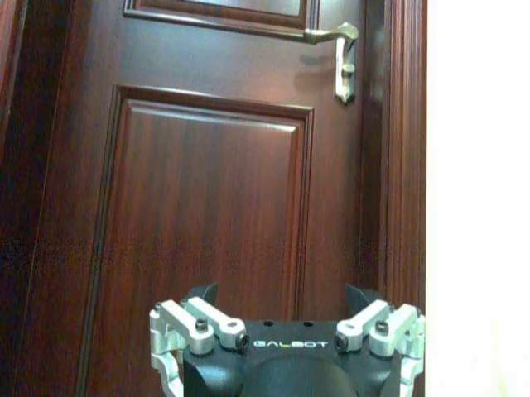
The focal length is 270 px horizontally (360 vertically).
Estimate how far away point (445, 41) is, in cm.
54.4
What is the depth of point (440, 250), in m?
0.50
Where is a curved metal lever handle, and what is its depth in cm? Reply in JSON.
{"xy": [346, 31], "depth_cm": 59.0}
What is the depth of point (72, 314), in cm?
54.4
